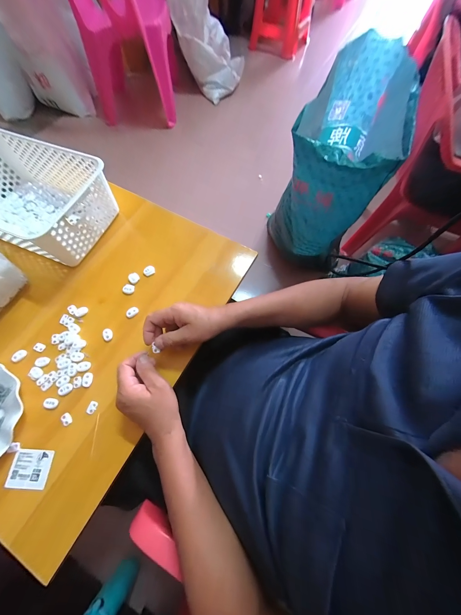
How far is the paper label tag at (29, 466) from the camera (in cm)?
34.5
